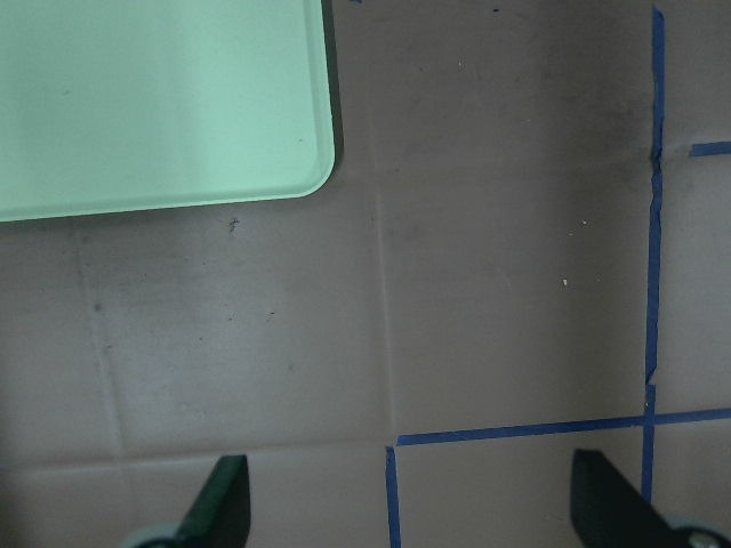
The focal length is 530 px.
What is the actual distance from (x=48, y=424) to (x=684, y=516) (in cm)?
59.5

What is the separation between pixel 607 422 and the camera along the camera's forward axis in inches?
18.94

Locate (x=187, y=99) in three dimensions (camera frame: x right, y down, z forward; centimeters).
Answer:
(-14.1, -13.8, 41.6)

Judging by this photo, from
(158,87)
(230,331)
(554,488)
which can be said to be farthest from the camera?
(554,488)

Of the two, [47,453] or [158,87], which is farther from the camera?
[47,453]

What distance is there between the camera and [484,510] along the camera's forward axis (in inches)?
19.54

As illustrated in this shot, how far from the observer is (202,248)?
1.446 ft

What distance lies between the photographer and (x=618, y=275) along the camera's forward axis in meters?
0.454

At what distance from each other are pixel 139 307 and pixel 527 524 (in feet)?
1.329

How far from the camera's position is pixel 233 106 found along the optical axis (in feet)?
1.373

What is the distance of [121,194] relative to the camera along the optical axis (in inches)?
16.87

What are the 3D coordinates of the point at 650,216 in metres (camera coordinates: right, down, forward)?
(0.238, -0.050, 0.444)

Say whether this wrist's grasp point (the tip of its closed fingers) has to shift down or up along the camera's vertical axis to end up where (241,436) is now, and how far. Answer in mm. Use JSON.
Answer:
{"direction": "down", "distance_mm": 86}

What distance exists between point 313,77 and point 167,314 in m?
0.231

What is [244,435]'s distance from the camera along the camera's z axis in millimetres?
475

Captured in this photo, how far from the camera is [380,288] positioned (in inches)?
17.77

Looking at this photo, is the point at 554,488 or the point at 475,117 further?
the point at 554,488

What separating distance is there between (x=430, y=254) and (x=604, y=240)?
148 millimetres

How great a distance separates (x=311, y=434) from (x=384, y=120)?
0.916 ft

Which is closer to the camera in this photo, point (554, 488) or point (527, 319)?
point (527, 319)

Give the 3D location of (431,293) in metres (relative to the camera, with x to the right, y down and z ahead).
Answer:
(0.055, 0.015, 0.453)

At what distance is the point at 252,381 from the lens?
465 mm

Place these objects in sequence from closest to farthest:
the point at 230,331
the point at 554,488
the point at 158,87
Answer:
the point at 158,87 < the point at 230,331 < the point at 554,488

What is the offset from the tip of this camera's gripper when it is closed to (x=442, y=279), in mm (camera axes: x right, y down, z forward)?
(52, -55, 291)

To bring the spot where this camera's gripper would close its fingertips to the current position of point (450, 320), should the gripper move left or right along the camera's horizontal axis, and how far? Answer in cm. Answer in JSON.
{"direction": "right", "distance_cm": 6.0}

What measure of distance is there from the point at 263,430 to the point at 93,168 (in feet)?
0.863

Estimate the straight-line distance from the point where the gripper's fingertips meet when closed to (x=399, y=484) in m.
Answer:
0.355
